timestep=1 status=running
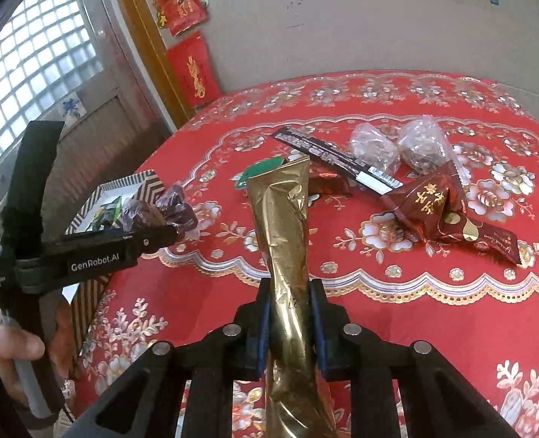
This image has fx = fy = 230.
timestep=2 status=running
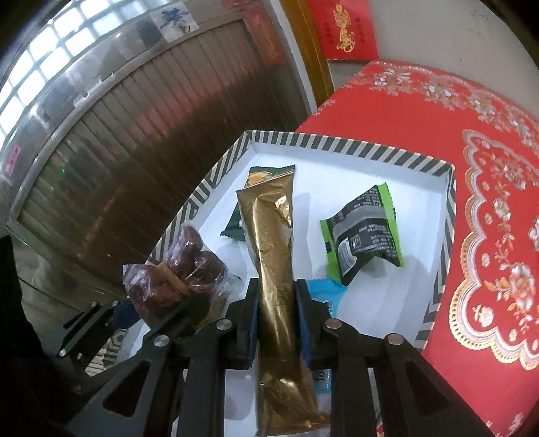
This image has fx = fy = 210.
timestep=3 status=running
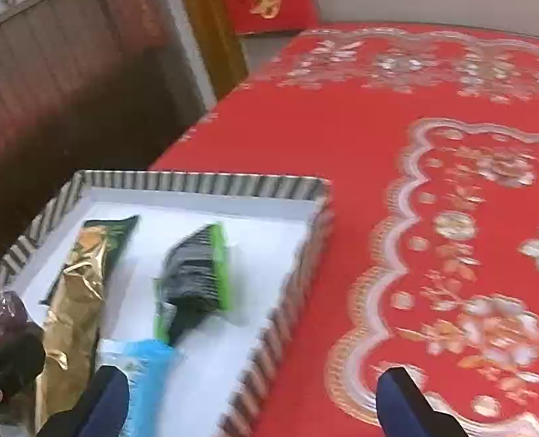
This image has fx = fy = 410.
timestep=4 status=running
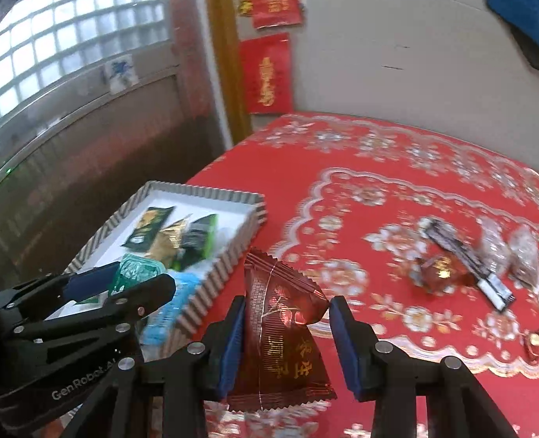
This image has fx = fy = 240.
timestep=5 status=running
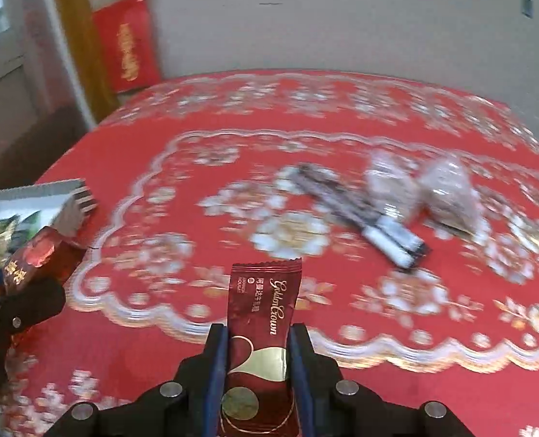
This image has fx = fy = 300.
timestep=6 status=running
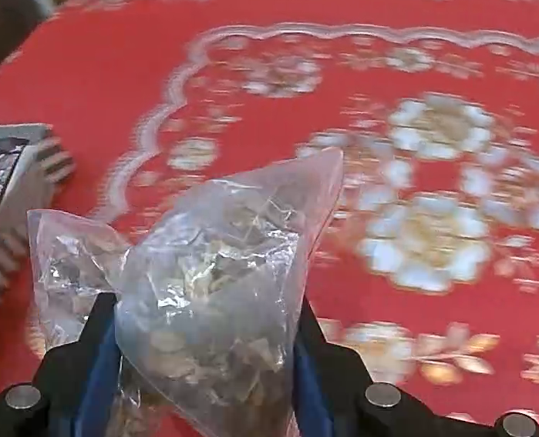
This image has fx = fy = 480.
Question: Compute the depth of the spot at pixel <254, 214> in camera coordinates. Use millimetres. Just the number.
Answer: 123

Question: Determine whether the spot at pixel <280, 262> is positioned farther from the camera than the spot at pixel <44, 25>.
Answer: no

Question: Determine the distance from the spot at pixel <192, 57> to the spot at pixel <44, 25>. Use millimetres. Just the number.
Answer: 235

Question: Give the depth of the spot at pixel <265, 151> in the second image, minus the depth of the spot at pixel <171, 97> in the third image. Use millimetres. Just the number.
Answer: -459

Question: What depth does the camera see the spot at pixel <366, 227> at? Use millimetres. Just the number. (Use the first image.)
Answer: 178

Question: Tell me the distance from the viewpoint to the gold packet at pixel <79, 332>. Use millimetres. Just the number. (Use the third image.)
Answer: 215

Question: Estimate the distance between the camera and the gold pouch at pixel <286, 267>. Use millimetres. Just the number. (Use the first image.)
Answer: 104

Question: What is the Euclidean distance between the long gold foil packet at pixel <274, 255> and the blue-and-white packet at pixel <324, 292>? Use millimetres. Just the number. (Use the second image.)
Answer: 45

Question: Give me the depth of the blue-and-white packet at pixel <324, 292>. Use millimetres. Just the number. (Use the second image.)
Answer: 127

